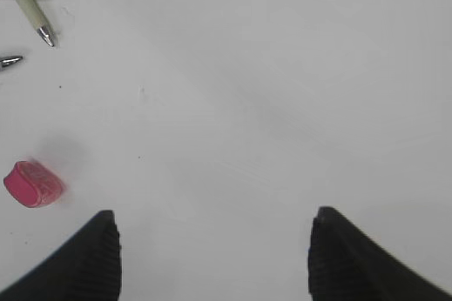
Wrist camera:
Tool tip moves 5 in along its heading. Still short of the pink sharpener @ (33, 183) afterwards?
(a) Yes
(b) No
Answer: a
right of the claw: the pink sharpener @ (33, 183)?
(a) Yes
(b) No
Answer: b
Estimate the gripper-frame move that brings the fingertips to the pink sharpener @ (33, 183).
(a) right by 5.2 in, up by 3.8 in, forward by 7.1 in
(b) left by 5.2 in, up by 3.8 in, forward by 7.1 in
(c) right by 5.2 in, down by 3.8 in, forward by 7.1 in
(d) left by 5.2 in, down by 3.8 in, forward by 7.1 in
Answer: d
